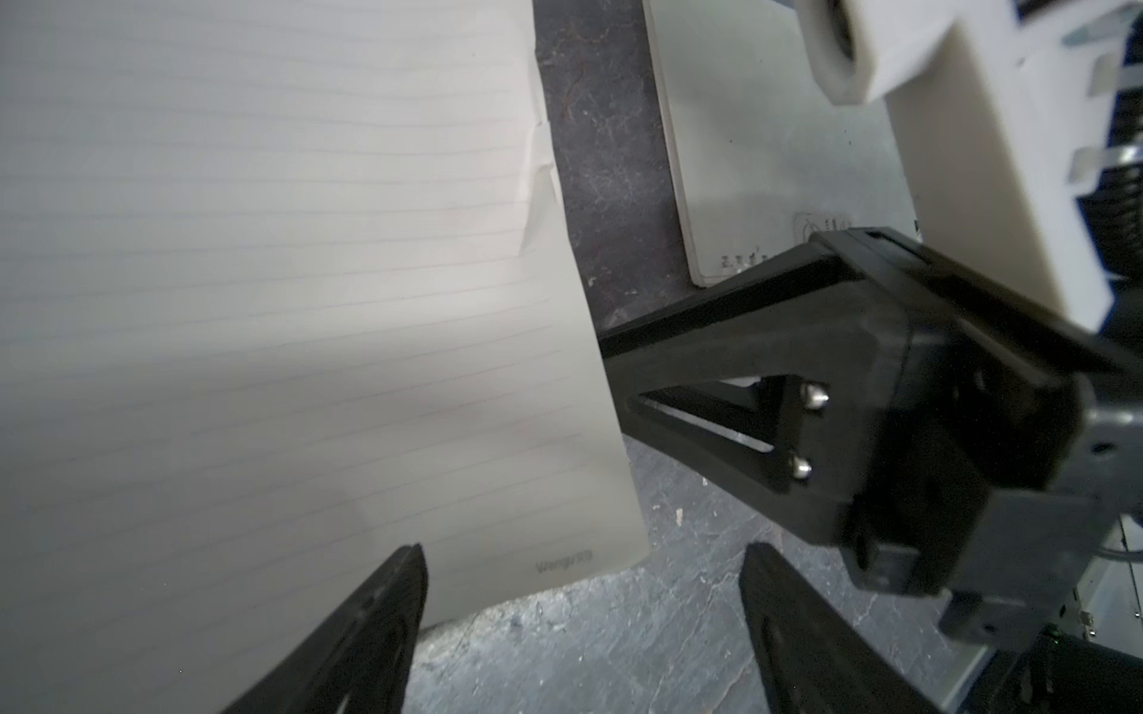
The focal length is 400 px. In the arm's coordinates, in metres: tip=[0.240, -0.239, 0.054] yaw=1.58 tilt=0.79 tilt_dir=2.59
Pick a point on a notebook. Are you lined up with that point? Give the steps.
Notebook: at (303, 380)
Spot straight below the gripper: (515, 530)
Gap right in the image ~ -0.063 m
Gap up in the image ~ 0.044 m
Image right, in the arm's axes = (cos(yaw), sin(yaw)) = (cos(1.58), sin(1.58)) = (-0.009, 1.000)
Image up, in the arm's axes = (-sin(yaw), cos(yaw)) = (-1.000, -0.009)
Move = gap right * image right + gap up * image up = -0.063 * (-0.009, 1.000) + 0.044 * (-1.000, -0.009) = (-0.043, -0.063) m
Goal = tip + move = (0.240, -0.239) + (-0.043, -0.063) = (0.197, -0.302) m
Distance to move = sqrt((-0.043)**2 + (-0.063)**2) = 0.076 m
Lined up (within 0.02 m)? 0.076 >= 0.02, so no
